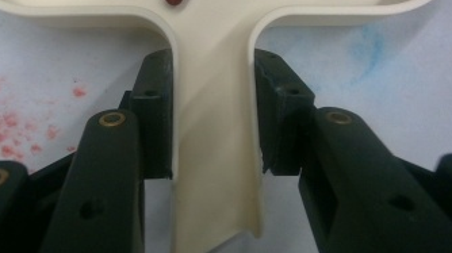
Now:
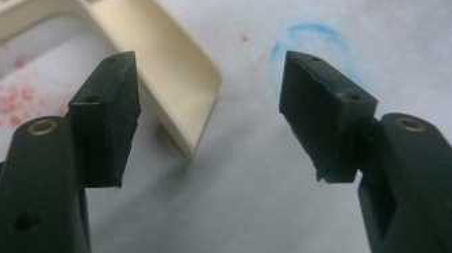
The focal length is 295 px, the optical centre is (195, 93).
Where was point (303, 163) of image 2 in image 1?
hidden
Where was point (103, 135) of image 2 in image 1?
on the gripper
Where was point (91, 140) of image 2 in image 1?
on the gripper
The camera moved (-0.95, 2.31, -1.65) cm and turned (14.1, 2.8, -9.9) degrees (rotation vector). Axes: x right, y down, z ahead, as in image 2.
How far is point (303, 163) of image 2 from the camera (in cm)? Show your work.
In image 1: hidden, so can't triangulate
Depth ≈ 12.2 cm
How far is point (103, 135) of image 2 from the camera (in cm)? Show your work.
In image 1: it moves with the camera, so can't triangulate
Depth ≈ 6.5 cm
